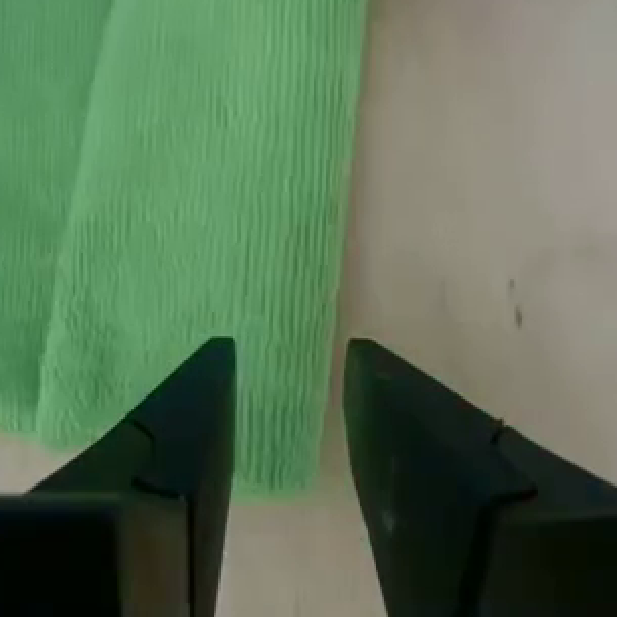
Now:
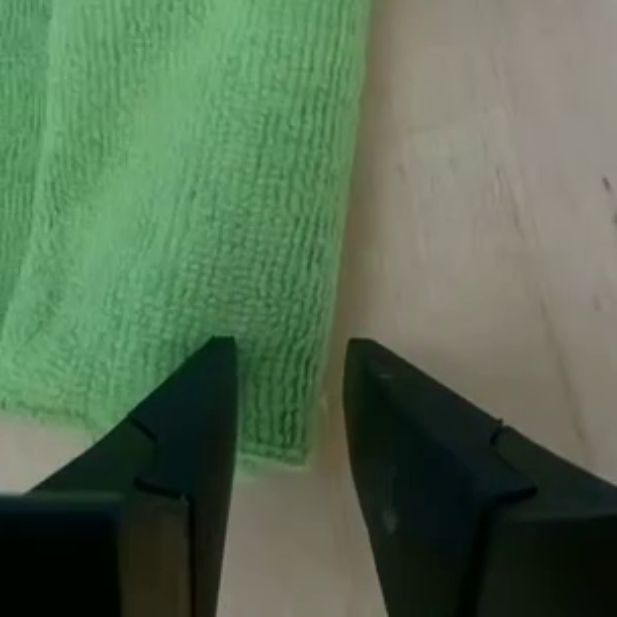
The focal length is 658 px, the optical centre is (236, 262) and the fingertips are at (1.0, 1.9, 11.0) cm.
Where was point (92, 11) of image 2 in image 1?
[131, 108]
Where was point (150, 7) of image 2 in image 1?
[182, 109]
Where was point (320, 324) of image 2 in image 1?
[317, 370]
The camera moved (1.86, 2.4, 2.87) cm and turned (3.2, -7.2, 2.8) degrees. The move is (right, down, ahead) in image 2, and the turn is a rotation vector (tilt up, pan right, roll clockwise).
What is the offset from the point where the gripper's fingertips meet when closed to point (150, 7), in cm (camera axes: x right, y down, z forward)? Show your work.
In image 1: (182, 109)
Lens distortion: small
Without the rotation = (182, 109) rotated by (-3.2, 7.2, -2.8) degrees = (259, 148)
Parallax in y = 148 − 7 = 141 px
Pixels from centre = 148 − 262 = -114 px
Depth = (focal length × move down − pixels from centre × move ahead) / parallax = (658 × 2.4 − (-114) × 2.87) / 141 = (1579.2 − (-327.18)) / 141 = 1906.38 / 141 = 13.5 cm
Right of the camera = (x − centre x) × depth / focal length = (150 − 236) × 13.5 / 658 = -1.8 cm
Down from the camera = (y − centre y) × depth / focal length = (7 − 262) × 13.5 / 658 = -5.2 cm
Offset = (right, down, depth) − fingertips = (-1.8, -5.2, 13.5) − (1.0, 1.9, 11.0) = (-2.8, -7.1, 2.5) cm
Between the fingers? no
